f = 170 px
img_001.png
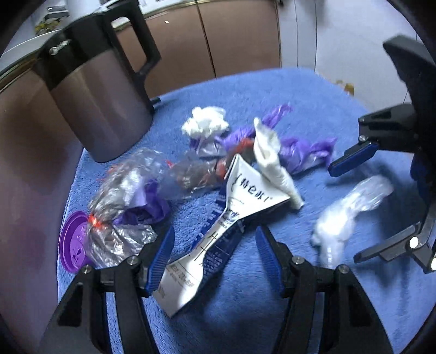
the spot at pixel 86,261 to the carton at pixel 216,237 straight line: 0.167 metres
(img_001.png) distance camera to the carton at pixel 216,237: 0.110 metres
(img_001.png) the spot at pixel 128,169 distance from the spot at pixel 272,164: 0.115 metres
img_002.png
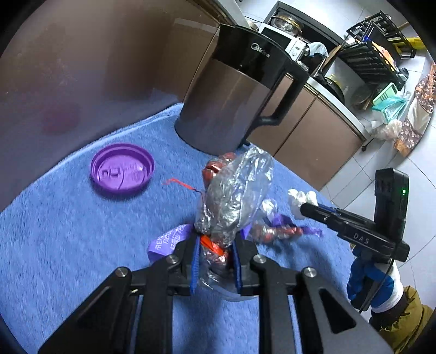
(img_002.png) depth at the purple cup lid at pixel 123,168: 0.197 metres
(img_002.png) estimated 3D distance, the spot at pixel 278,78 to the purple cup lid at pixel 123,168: 0.299 metres
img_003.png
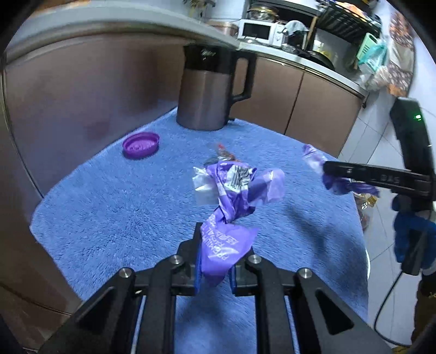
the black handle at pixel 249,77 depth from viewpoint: 0.391 metres
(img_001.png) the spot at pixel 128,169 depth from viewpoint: 0.128 metres
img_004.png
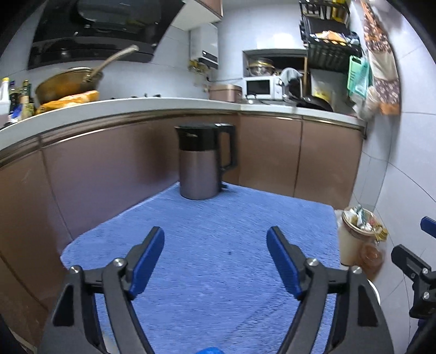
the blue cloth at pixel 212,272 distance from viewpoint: 0.285 metres
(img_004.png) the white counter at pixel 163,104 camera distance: 0.531 metres
